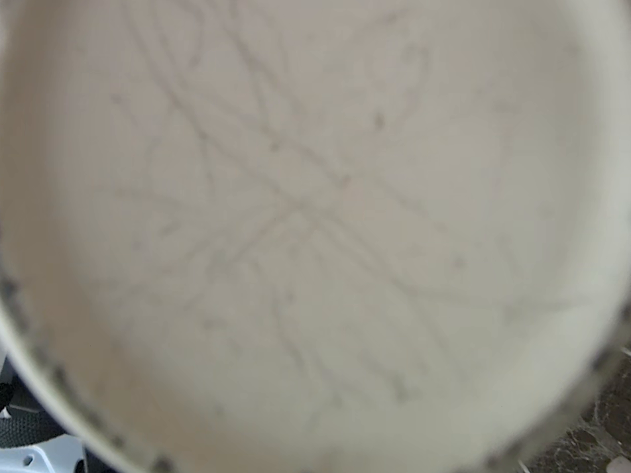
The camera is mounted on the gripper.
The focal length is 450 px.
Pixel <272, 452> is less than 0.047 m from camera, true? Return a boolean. false
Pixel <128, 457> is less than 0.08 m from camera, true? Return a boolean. true
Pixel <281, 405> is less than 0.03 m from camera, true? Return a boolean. false
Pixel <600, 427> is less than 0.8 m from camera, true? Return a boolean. true
